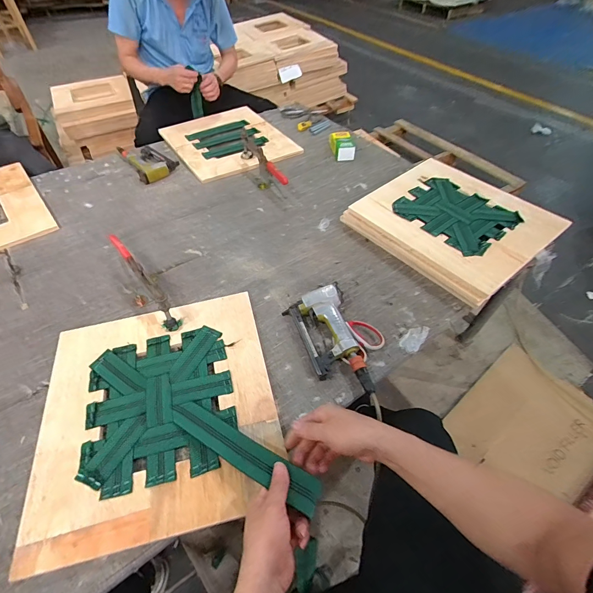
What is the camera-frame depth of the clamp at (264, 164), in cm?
107.6
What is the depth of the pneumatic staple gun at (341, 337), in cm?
68.8
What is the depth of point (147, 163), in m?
1.140
